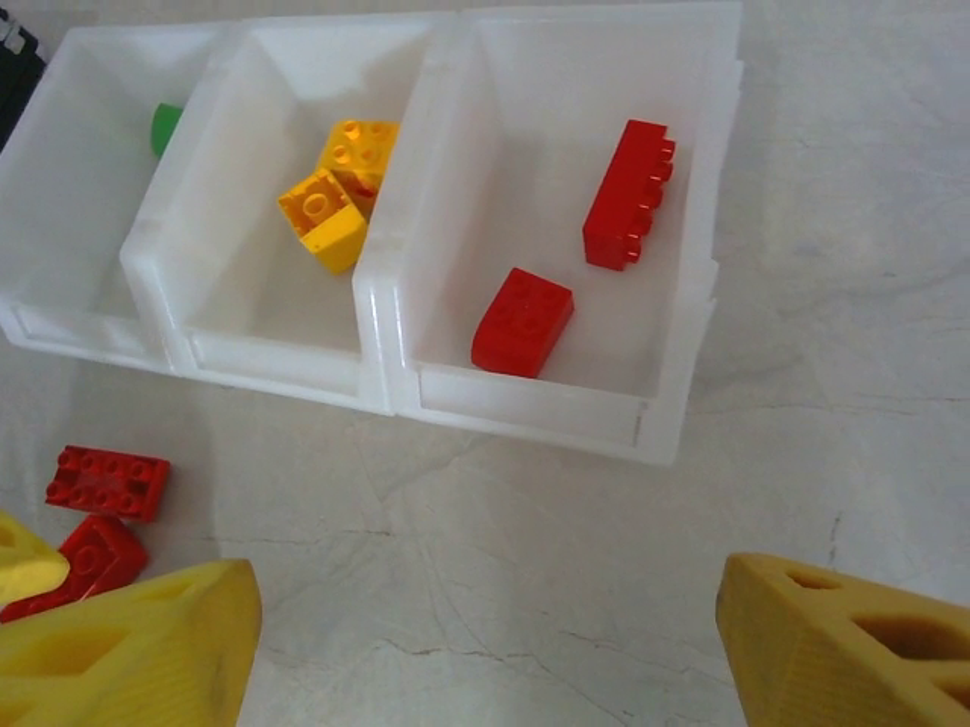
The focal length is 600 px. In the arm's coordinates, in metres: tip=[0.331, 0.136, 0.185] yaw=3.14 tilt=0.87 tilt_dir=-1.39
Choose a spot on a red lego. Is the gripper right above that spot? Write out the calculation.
Red lego: pixel (617, 226)
Going straight down, the gripper lands at: (574, 602)
Offset right in the picture ≈ 0.033 m
Offset up in the picture ≈ 0.156 m
Picture right, in the arm's axes = (cos(yaw), sin(yaw)) = (cos(3.14), sin(3.14)) = (-1.000, 0.002)
Picture up, in the arm's axes = (-sin(yaw), cos(yaw)) = (-0.002, -1.000)
Move = offset right × picture right + offset up × picture up = 0.033 × (-1.000, 0.002) + 0.156 × (-0.002, -1.000) = (-0.033, -0.156) m
Target = tip + move = (0.331, 0.136) + (-0.033, -0.156) = (0.298, -0.020) m
Distance to move = √((-0.033)² + (-0.156)²) = 0.159 m
Lined up (within 0.02 m)? 0.159 ≥ 0.02, so no
